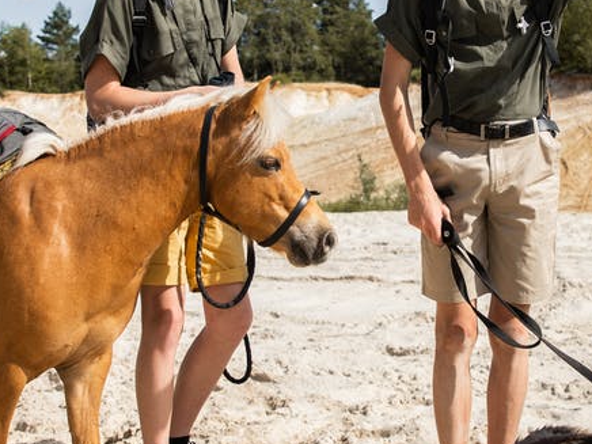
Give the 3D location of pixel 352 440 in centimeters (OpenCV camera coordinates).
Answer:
(30, 114, 505)

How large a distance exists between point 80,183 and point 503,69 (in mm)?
1670

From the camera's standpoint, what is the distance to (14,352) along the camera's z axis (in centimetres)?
367

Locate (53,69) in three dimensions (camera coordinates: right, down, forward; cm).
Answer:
(-1260, -801, 5108)

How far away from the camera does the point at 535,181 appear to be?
3695 millimetres

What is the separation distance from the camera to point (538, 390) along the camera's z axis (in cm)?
588

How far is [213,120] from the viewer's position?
352 cm

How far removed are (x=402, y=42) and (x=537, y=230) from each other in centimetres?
91

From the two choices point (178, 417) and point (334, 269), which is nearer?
point (178, 417)

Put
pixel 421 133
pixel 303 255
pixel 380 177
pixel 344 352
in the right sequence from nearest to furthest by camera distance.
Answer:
pixel 303 255
pixel 421 133
pixel 344 352
pixel 380 177

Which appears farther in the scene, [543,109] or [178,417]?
[178,417]

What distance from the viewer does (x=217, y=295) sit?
4255 mm

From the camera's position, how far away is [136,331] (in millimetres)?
7749

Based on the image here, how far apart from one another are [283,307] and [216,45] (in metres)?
4.73

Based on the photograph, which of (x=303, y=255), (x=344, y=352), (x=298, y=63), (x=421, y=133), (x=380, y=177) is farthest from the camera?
(x=298, y=63)

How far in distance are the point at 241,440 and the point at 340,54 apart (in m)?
46.5

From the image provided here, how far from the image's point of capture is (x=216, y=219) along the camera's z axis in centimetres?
410

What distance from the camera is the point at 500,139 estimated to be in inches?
144

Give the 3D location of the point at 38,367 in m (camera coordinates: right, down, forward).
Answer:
(-0.95, 0.54, 3.71)

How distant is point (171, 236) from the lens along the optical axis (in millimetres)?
4085

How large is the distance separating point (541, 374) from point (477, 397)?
2.22 feet

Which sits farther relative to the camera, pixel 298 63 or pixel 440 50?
pixel 298 63

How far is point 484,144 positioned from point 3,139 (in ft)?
6.45
